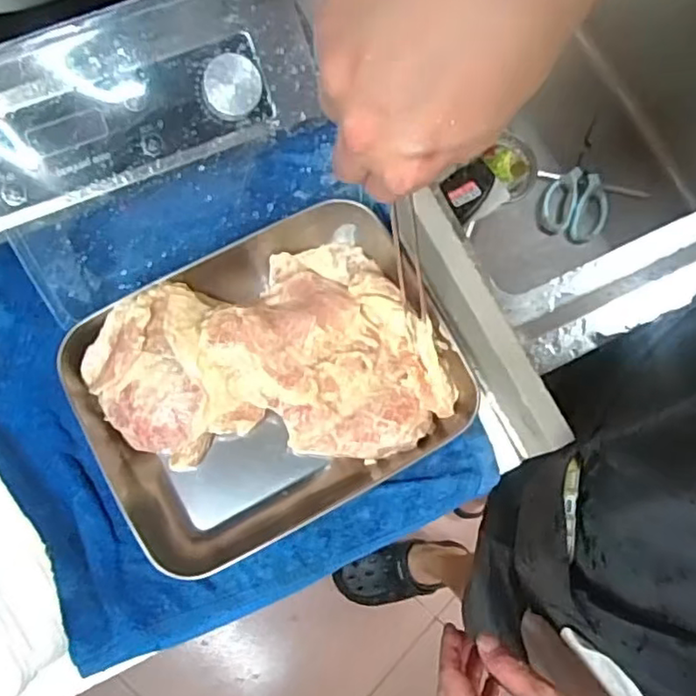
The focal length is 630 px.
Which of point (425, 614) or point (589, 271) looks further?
point (425, 614)

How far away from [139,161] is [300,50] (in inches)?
5.20

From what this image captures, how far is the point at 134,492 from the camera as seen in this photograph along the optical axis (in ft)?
1.42

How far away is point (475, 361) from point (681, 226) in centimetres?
25.5

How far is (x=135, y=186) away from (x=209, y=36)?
4.27 inches

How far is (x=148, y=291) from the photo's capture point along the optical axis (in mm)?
433

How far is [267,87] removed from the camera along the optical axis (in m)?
0.43

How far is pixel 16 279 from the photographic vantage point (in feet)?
1.54

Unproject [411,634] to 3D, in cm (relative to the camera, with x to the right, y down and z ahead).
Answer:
(12.5, 56.5, 121.0)

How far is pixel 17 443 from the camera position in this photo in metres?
0.44

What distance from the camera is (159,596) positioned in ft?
1.40

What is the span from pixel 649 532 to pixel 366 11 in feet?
0.89

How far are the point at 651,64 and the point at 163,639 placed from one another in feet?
3.06

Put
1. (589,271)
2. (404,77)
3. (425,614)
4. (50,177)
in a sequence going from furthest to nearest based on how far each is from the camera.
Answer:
(425,614)
(589,271)
(50,177)
(404,77)

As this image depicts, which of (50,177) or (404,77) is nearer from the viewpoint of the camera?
(404,77)

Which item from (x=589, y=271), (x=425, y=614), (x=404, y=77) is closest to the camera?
(x=404, y=77)

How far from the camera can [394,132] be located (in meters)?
0.25

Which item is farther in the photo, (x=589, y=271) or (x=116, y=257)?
(x=589, y=271)

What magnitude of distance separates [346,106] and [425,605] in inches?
45.27

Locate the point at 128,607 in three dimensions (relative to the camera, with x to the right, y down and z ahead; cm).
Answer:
(-15.3, 18.1, 42.0)

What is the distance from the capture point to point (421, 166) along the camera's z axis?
25.5 centimetres

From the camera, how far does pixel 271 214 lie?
0.47m

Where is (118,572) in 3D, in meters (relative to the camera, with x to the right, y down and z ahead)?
(-0.163, 0.159, 0.427)
